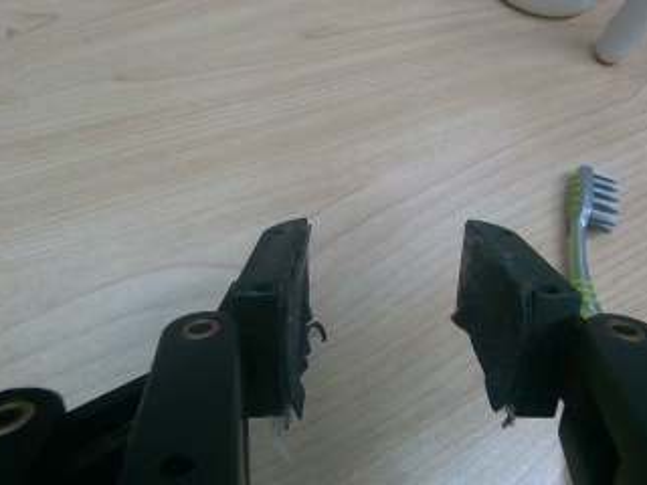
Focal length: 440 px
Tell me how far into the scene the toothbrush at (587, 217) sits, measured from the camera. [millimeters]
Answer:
170 millimeters.
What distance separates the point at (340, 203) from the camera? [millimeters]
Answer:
179 millimeters.
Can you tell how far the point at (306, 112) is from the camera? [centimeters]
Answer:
20.0 centimeters.
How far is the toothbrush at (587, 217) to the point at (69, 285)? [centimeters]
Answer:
19.7 centimeters.
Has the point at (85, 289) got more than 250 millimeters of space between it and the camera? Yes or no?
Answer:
No.
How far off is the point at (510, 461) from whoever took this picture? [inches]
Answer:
5.4 inches.
